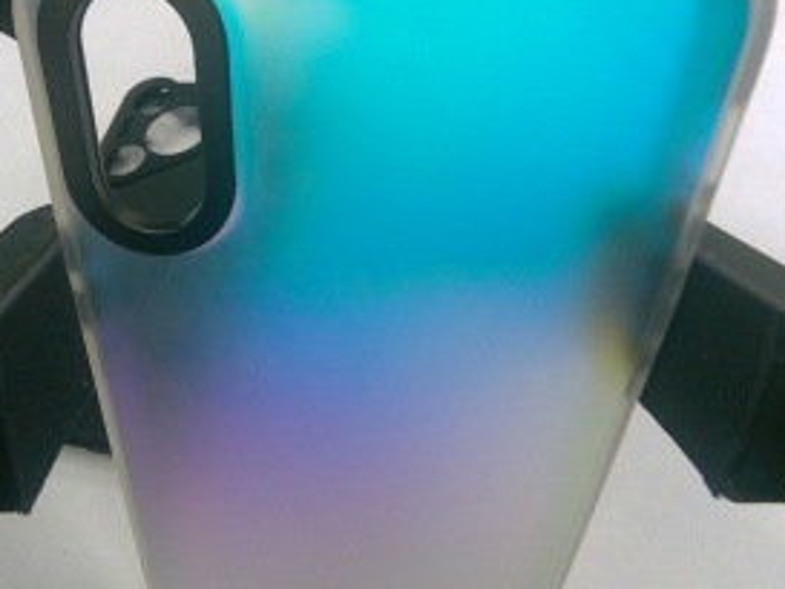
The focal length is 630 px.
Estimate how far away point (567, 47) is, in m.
0.06
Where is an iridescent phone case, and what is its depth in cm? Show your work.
Location: (378, 277)
Edges: (64, 244), (694, 244)
Size in pixels = 694 − 64 = 630 px
Real size ≈ 7.2 cm
Depth = focal length × real size / size in pixels = 630 × 7.2 / 630 = 7.2 cm
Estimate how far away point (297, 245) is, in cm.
7.0
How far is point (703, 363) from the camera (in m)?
0.08
